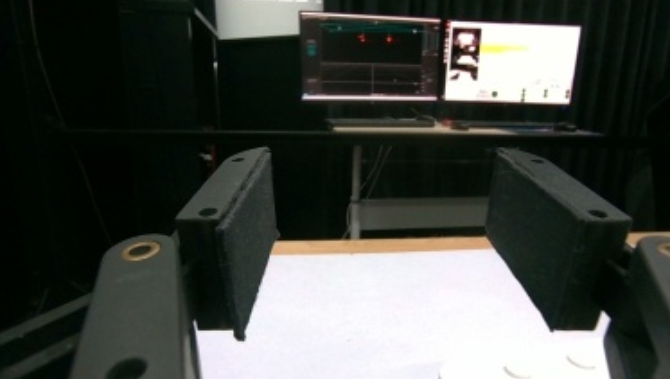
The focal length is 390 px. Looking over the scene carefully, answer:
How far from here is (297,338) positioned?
0.298m

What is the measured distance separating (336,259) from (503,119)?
6.197 feet

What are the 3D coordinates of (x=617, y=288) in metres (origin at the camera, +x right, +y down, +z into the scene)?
(0.052, 0.018, 0.069)

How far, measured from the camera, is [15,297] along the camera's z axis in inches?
46.22

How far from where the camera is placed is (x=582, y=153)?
2430 millimetres

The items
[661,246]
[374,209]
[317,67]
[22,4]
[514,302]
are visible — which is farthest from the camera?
[374,209]

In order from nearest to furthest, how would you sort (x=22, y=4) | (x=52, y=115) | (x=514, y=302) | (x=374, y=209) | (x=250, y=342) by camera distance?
(x=250, y=342), (x=514, y=302), (x=22, y=4), (x=52, y=115), (x=374, y=209)

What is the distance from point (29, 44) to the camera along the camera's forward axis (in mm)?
1110

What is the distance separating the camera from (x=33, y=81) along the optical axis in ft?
3.654

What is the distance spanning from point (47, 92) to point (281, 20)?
1356 mm

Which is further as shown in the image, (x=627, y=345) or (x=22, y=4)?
(x=22, y=4)

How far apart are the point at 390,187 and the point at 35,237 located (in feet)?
5.718

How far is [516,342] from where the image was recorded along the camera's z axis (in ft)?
0.955

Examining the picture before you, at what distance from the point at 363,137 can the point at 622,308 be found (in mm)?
1193

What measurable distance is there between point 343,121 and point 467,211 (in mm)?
855

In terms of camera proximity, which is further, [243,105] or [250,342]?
[243,105]

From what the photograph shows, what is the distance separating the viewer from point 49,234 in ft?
3.833

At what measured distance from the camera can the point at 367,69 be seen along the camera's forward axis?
5.745 ft

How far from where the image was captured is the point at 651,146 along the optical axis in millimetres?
1350

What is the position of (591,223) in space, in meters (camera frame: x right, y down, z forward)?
(0.048, 0.006, 0.071)

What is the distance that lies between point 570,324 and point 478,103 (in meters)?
1.915

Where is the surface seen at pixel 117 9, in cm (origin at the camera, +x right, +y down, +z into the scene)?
(-63.9, -53.0, 118.1)

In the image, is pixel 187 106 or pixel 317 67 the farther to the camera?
pixel 317 67
